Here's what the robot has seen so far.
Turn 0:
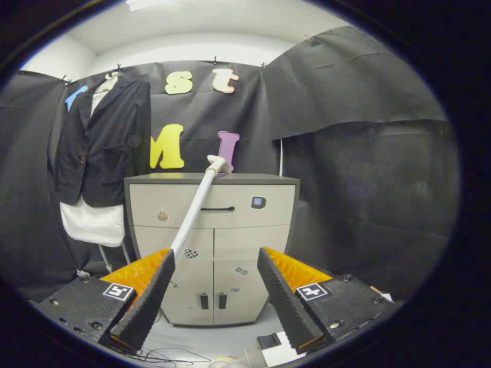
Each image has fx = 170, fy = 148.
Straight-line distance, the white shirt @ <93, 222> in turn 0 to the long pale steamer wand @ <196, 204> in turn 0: 45 centimetres.
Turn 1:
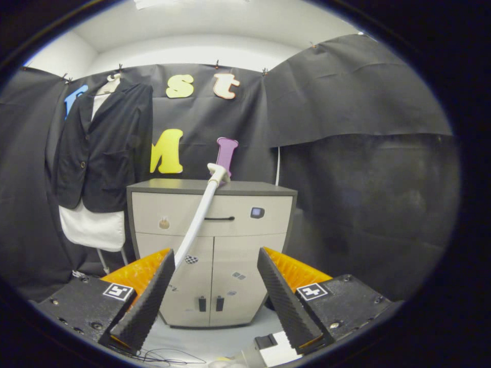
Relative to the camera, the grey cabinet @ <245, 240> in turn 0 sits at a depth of 50 centimetres.
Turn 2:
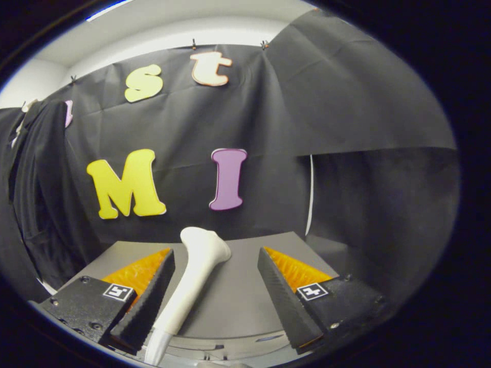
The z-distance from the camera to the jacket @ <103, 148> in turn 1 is 43 centimetres.
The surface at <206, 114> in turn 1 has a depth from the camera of 99 centimetres.
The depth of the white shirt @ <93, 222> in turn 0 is 39 centimetres.
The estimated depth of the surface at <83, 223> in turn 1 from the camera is 36 centimetres.
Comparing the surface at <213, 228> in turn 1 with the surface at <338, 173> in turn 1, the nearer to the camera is the surface at <213, 228> in turn 1.
